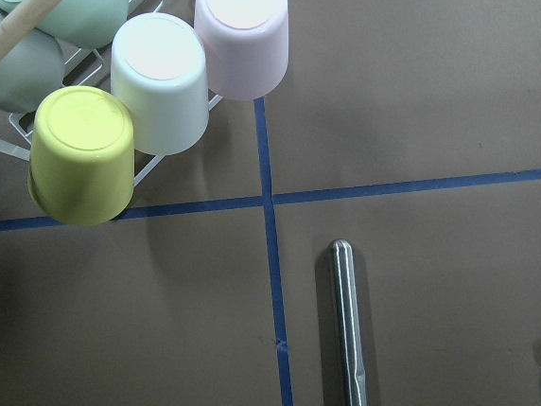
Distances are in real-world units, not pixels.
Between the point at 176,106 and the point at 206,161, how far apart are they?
5.25 inches

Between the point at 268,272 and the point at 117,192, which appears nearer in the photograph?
the point at 117,192

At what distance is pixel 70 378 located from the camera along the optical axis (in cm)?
39.7

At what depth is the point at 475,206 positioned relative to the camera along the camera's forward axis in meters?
0.41

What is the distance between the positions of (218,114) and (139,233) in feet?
0.45

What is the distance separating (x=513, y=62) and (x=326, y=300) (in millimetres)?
289

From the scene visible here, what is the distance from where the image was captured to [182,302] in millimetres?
404

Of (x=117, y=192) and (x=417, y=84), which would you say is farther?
(x=417, y=84)

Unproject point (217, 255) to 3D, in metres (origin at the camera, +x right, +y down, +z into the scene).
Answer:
(-0.050, 0.049, 0.409)

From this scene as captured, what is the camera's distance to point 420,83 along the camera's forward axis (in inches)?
16.75

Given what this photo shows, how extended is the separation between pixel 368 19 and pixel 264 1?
0.19 m

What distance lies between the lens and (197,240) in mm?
411

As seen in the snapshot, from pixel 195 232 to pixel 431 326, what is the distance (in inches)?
9.19

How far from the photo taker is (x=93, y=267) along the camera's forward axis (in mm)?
408

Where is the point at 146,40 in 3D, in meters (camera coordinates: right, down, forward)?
(-0.077, -0.100, 0.273)

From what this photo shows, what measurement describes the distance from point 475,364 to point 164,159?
13.52 inches

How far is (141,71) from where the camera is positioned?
0.27m

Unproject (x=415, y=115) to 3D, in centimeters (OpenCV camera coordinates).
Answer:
(13.8, -8.3, 42.2)

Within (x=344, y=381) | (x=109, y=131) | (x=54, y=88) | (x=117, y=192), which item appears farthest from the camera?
(x=344, y=381)

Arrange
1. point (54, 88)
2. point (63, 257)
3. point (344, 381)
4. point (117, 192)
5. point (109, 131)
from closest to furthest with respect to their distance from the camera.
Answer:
point (109, 131) < point (117, 192) < point (54, 88) < point (344, 381) < point (63, 257)

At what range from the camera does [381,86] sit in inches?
16.75

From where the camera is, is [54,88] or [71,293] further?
[71,293]

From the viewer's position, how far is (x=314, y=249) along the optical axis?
0.41 metres
